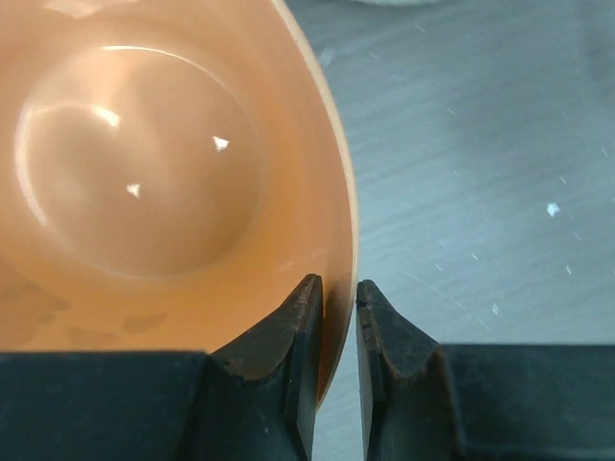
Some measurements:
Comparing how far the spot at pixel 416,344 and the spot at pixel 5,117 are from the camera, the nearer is the spot at pixel 416,344.
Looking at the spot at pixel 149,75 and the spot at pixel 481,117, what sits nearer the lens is the spot at pixel 149,75.
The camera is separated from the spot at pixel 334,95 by 33.9 cm.
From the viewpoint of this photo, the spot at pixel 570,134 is 34.4 cm away.
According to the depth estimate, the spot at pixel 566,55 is 33.0 cm from the camera.
